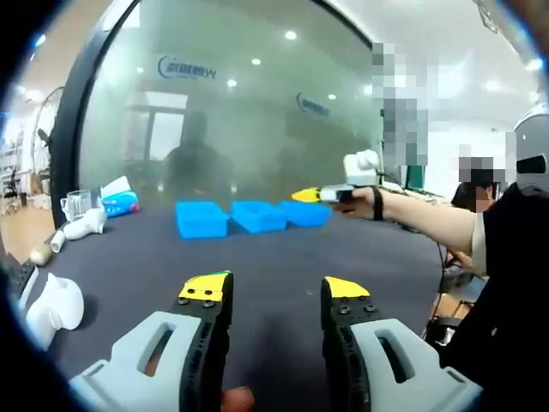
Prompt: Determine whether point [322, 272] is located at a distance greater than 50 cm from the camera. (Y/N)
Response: N

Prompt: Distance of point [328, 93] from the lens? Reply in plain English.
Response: I'd say 87.7 cm.

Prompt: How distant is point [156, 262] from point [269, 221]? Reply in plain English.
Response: Approximately 30.4 cm.

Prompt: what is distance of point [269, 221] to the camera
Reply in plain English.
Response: Somewhere near 48.4 cm.

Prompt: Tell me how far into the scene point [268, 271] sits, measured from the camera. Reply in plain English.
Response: Somewhere near 29.4 cm.

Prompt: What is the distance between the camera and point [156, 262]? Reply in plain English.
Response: Depth: 24.9 cm.

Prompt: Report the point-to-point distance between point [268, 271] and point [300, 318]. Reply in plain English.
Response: Somewhere around 11.6 cm.

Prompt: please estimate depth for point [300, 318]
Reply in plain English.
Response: I'd estimate 18.9 cm.

